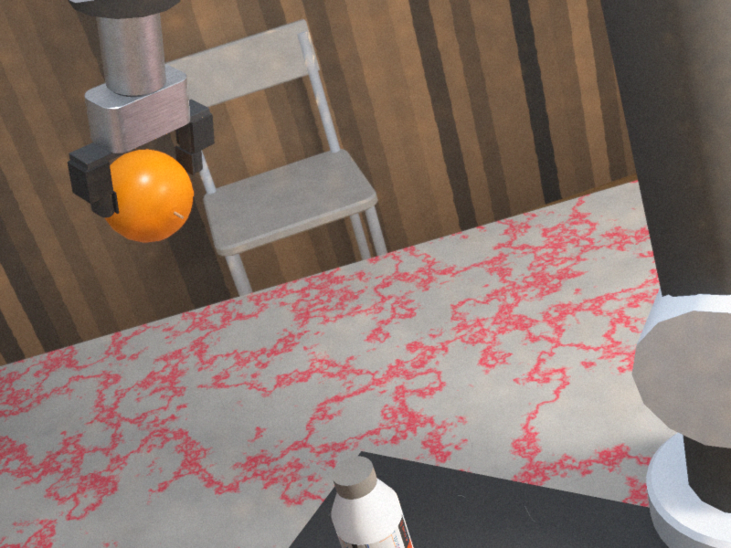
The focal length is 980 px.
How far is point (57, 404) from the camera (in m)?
1.09
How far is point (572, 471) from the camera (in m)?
0.80
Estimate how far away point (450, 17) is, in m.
2.90
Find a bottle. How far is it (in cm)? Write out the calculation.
Location: (366, 508)
Edge pixels: (332, 517), (396, 497)
Size in pixels = √((396 - 332)² + (517 - 497)²) = 67 px
True size ≈ 4.8 cm
Distance = focal length × true size / size in pixels = 980 × 4.8 / 67 = 70.2 cm
